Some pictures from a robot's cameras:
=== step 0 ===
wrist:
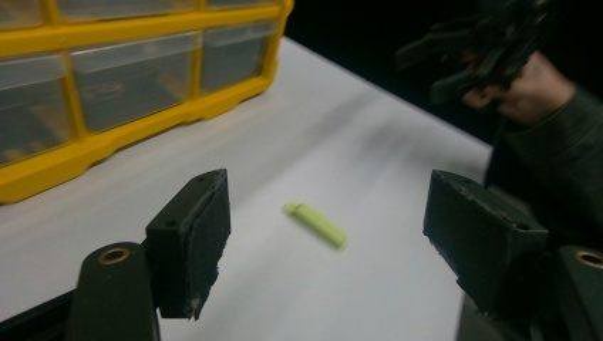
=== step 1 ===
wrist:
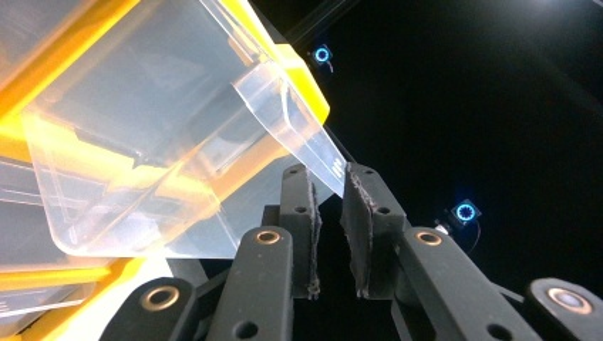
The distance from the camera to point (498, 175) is 1.117 m.
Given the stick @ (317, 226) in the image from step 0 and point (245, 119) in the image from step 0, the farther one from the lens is point (245, 119) in the image from step 0.
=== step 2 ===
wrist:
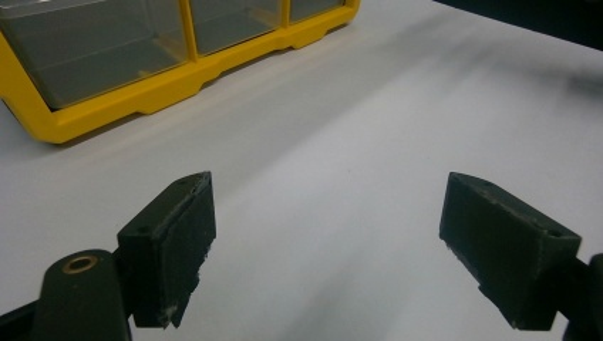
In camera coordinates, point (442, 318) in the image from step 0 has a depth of 0.270 m.
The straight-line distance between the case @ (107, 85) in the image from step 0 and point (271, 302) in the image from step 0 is 0.220 m.
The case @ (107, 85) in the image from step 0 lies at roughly 0.253 m from the camera.
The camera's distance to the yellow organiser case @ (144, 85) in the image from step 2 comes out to 0.255 m.
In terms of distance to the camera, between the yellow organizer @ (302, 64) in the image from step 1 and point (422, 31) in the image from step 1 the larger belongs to point (422, 31) in the image from step 1.
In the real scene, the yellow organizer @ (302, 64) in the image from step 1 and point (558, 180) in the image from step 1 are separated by 1.249 m, point to point.
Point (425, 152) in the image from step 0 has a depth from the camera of 0.461 m.
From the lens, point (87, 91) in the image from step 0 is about 0.241 m away.
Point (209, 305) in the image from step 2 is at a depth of 0.168 m.
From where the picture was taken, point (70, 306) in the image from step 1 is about 0.225 m away.
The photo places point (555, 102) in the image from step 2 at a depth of 0.343 m.
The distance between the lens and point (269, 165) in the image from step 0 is 0.344 m.
